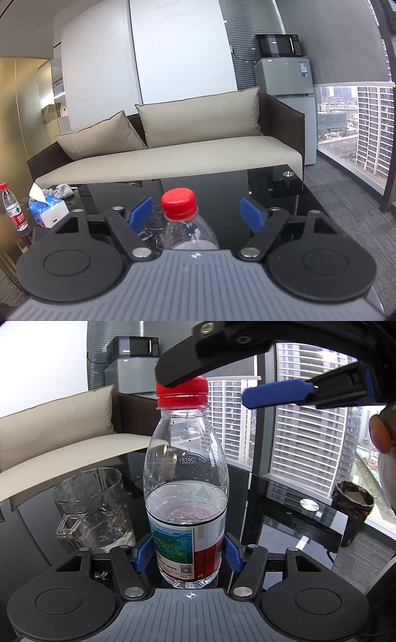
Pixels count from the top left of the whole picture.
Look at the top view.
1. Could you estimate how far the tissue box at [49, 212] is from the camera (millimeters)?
419 mm
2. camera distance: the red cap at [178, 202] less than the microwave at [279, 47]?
yes
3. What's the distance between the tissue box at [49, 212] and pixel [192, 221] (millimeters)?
531 mm
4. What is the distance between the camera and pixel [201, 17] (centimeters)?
138.8 cm
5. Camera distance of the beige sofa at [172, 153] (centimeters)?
123.9 cm
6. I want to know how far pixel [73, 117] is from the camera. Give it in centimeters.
196.4 cm
